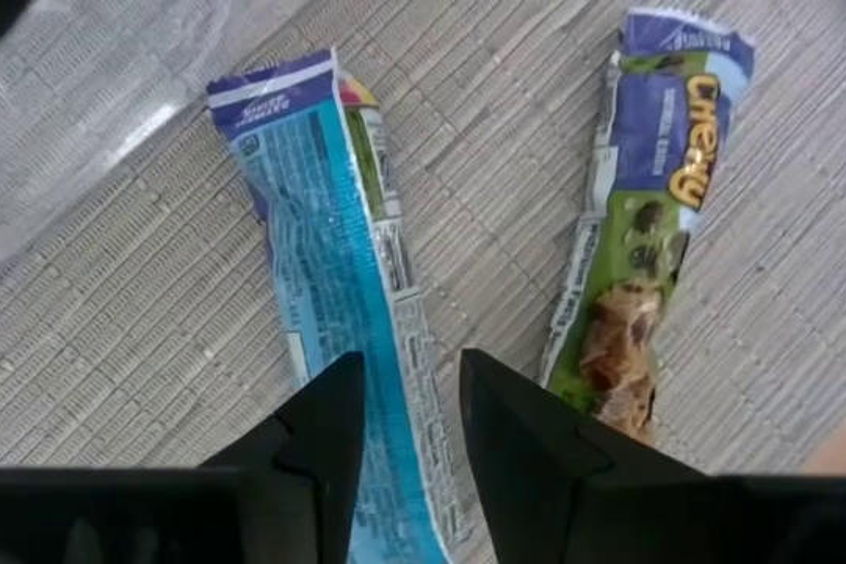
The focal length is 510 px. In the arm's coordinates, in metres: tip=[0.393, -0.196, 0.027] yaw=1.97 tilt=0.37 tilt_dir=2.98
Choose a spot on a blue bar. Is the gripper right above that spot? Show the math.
Blue bar: pixel (334, 268)
Where the gripper would land: (407, 368)
Offset right in the picture ≈ -0.016 m
Offset up in the picture ≈ 0.023 m
Picture right, in the arm's axes = (cos(yaw), sin(yaw)) = (cos(1.97), sin(1.97)) = (-0.389, 0.921)
Picture up, in the arm's axes = (-sin(yaw), cos(yaw)) = (-0.921, -0.389)
Move = offset right × picture right + offset up × picture up = -0.016 × (-0.389, 0.921) + 0.023 × (-0.921, -0.389) = (-0.015, -0.024) m
Goal = tip + move = (0.393, -0.196) + (-0.015, -0.024) = (0.378, -0.220) m
Distance to move = √((-0.015)² + (-0.024)²) = 0.028 m
Lined up (within 0.02 m)? 0.028 ≥ 0.02, so no
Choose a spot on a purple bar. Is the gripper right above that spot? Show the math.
Purple bar: pixel (643, 235)
Where the gripper would land: (407, 368)
Offset right in the picture ≈ 0.063 m
Offset up in the picture ≈ 0.032 m
Picture right, in the arm's axes = (cos(yaw), sin(yaw)) = (cos(1.97), sin(1.97)) = (-0.389, 0.921)
Picture up, in the arm's axes = (-sin(yaw), cos(yaw)) = (-0.921, -0.389)
Move = offset right × picture right + offset up × picture up = 0.063 × (-0.389, 0.921) + 0.032 × (-0.921, -0.389) = (-0.054, 0.046) m
Goal = tip + move = (0.393, -0.196) + (-0.054, 0.046) = (0.339, -0.150) m
Distance to move = √((-0.054)² + 0.046²) = 0.071 m
Lined up (within 0.02 m)? 0.071 ≥ 0.02, so no
